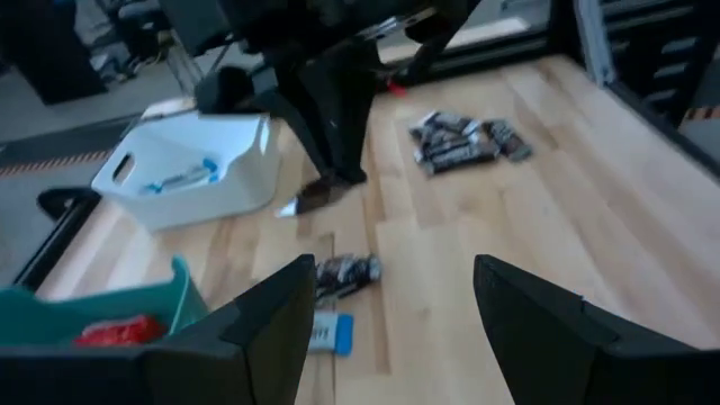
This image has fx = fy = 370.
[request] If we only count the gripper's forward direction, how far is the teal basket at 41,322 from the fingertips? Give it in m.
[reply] 0.176
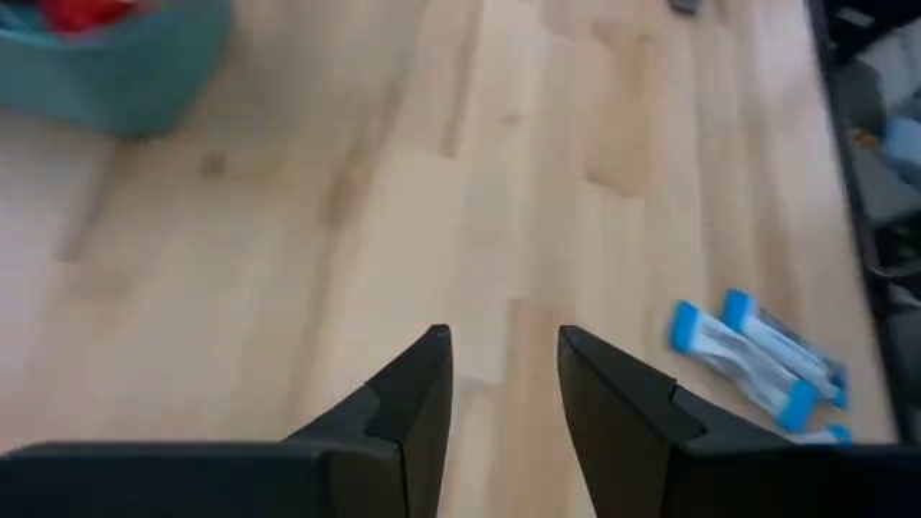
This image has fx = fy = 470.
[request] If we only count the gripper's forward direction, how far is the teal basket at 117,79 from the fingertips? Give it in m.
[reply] 0.109
